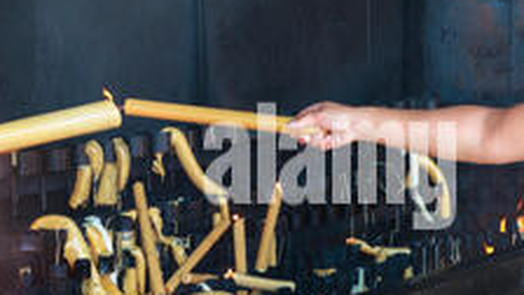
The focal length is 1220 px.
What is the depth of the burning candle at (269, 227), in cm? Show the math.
Opposite edges: (277, 183), (264, 272)
True span ≈ 23.1 cm
Span in the image = √((277 - 264)² + (272 - 183)²) = 90 px
Distance = focal length × true span / span in the image = 1220 × 23.1 / 90 = 313.1 cm
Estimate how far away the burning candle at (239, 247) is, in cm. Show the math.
Opposite edges: (238, 215), (240, 273)
True span ≈ 14.6 cm
Span in the image = √((240 - 238)² + (273 - 215)²) = 58 px
Distance = focal length × true span / span in the image = 1220 × 14.6 / 58 = 307.1 cm
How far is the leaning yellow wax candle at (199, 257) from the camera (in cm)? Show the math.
Opposite edges: (230, 218), (166, 291)
True span ≈ 23.4 cm
Span in the image = √((230 - 166)² + (291 - 218)²) = 97 px
Distance = focal length × true span / span in the image = 1220 × 23.4 / 97 = 294.3 cm
